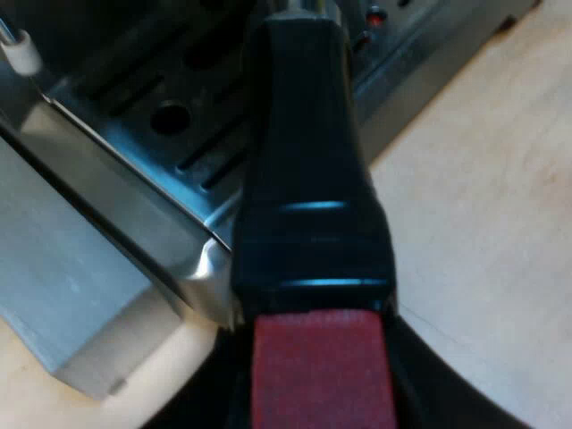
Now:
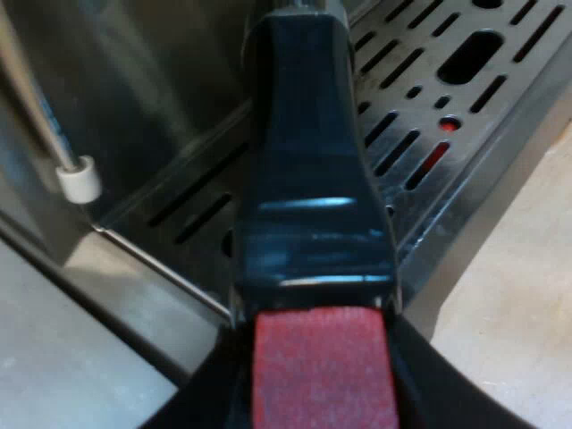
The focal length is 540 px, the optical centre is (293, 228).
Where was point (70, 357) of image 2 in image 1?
[18, 204]
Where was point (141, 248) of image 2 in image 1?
[82, 118]
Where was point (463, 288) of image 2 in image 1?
[378, 172]
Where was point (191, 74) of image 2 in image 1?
out of view
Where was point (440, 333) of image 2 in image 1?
hidden
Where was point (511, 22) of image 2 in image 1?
out of view
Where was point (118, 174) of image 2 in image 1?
[62, 50]
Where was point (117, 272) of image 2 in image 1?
[61, 137]
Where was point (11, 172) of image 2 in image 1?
out of view
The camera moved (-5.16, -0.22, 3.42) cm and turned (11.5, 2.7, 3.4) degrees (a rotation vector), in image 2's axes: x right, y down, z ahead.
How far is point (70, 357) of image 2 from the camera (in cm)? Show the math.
Match in image 1: (18, 204)
Lens distortion: small
With the camera's turn undone = (18, 204) rotated by (-11.5, -2.7, -3.4) degrees = (-17, 332)
Shift in x = -17 - 70 = -87 px
Pixels from centre = -17 - 293 = -310 px
Depth = (focal length * move right - pixels from centre * move ahead) / shift = (540 * (-5.16) - (-310) * 3.42) / (-87) = (-2786.4 - (-1060.2)) / (-87) = -1726.2 / (-87) = 19.8 cm
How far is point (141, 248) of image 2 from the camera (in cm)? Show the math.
Match in image 1: (82, 118)
Lens distortion: small
With the camera's turn undone = (82, 118) rotated by (-11.5, -2.7, -3.4) degrees = (53, 240)
Shift in x = 53 - 141 = -88 px
Pixels from centre = 53 - 293 = -240 px
Depth = (focal length * move right - pixels from centre * move ahead) / shift = (540 * (-5.16) - (-240) * 3.42) / (-88) = (-2786.4 - (-820.8)) / (-88) = -1965.6 / (-88) = 22.3 cm
